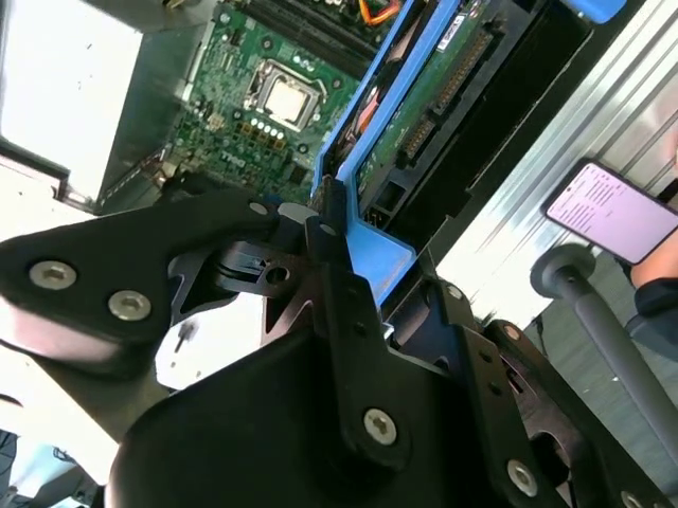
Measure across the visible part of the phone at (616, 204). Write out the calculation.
Real span ≈ 8.0 cm
Endpoints: (595, 244), (629, 182)
Span in the image = √((629 − 595)² + (244 − 182)²) = 71 px
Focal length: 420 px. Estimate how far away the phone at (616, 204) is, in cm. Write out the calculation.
Distance from the camera = focal length × real span / span in the image = 420 × 8.0 / 71 = 47.3 cm
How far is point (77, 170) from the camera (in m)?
0.310
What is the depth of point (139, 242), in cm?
8.2
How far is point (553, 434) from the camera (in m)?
0.100
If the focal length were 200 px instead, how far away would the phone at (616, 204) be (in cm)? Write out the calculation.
Distance from the camera = focal length × real span / span in the image = 200 × 8.0 / 71 = 22.5 cm
